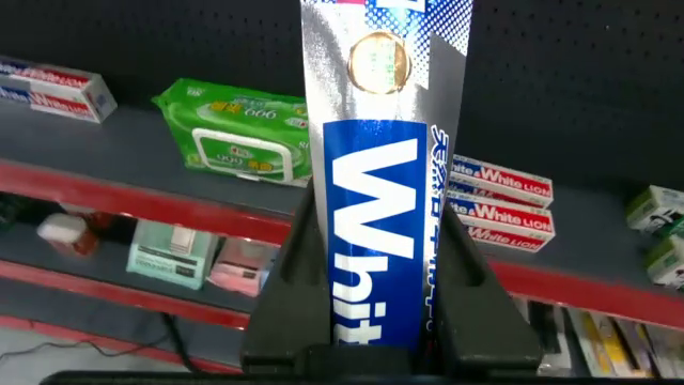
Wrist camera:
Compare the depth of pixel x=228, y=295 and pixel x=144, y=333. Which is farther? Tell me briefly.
pixel x=144, y=333

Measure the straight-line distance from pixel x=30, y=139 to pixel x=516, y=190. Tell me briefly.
Close to 659mm.

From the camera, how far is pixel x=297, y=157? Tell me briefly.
Roughly 408mm.

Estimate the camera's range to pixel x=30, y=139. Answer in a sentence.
It's roughly 494mm from the lens.

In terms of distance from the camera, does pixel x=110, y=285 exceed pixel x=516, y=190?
yep

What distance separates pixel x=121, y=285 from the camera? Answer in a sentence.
It's roughly 791mm from the lens.

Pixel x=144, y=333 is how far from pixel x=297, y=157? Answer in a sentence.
I get 1004mm.

